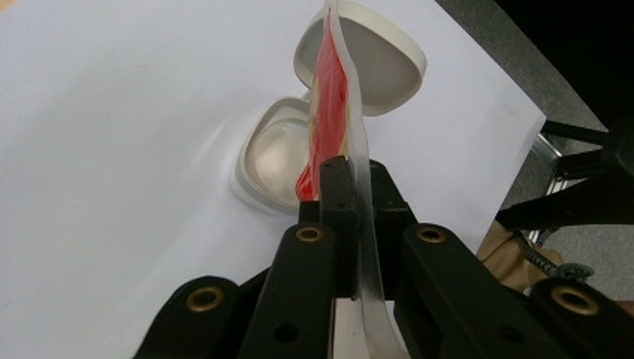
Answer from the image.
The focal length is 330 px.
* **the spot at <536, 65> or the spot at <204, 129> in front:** spot at <204, 129>
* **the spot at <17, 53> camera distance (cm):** 26.5
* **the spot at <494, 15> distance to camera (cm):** 122.0
